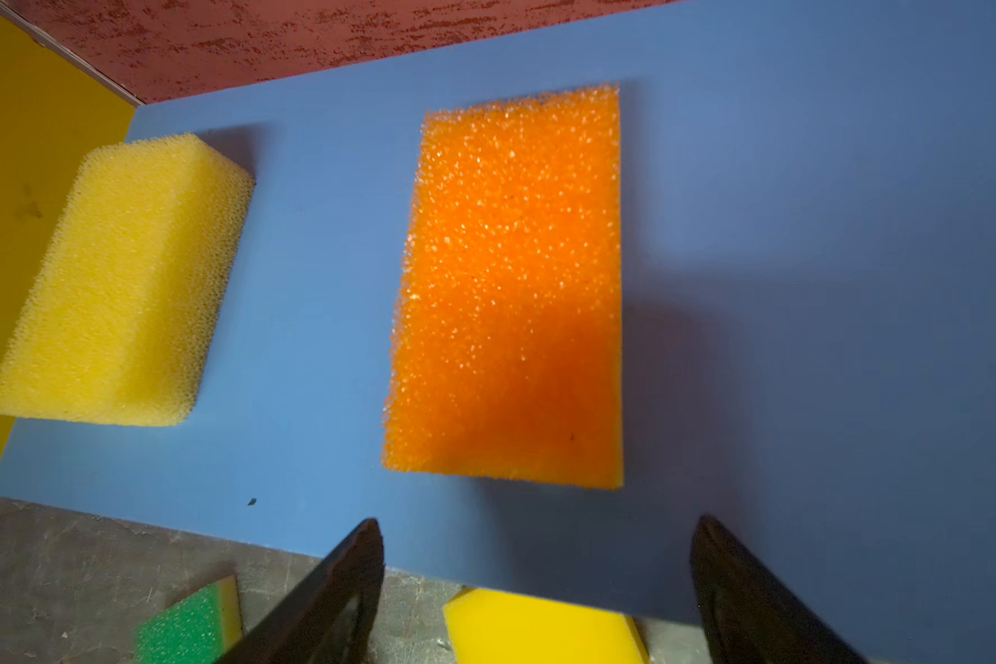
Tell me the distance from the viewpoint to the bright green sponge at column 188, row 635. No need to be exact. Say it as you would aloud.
twenty-six centimetres
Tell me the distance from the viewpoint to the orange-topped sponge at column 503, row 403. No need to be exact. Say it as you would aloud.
eleven centimetres
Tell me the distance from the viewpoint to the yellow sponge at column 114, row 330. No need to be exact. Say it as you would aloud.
fourteen centimetres
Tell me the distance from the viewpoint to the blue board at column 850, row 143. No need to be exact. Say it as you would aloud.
twelve centimetres
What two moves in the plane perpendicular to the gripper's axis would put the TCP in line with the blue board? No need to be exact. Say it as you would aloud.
ten centimetres right and eight centimetres up
